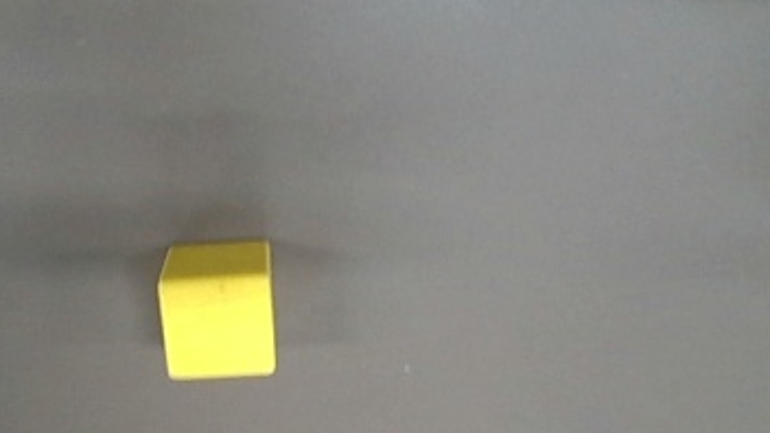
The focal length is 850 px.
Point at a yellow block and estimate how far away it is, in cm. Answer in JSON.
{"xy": [217, 283], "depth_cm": 37.7}
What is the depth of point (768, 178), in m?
0.412
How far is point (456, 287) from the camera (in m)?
0.428
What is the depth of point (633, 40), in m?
0.387
